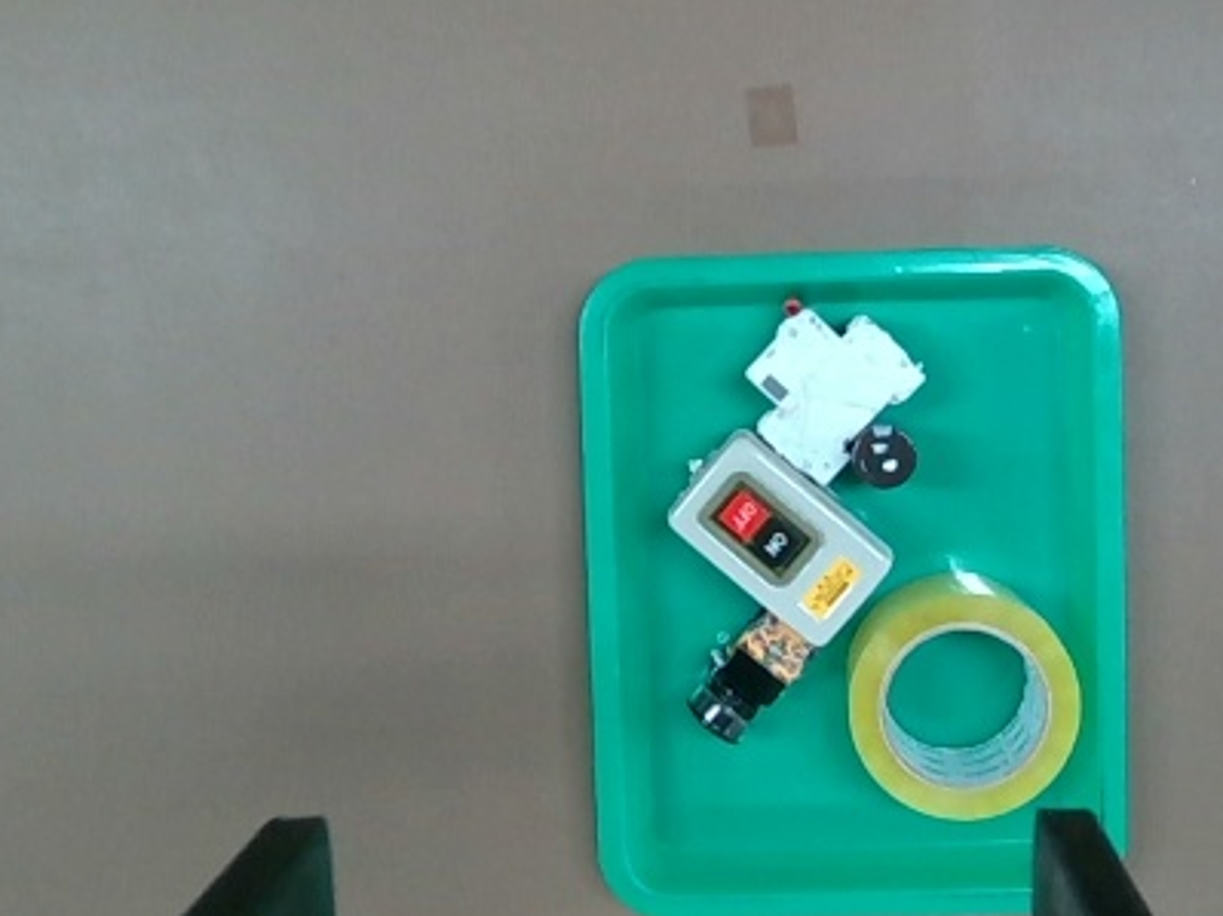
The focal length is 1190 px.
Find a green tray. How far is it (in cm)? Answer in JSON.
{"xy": [770, 825], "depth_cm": 61.8}
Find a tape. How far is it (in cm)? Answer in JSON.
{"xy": [982, 779], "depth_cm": 57.7}
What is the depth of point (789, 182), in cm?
60.1
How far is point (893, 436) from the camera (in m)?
0.557
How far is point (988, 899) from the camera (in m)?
0.593
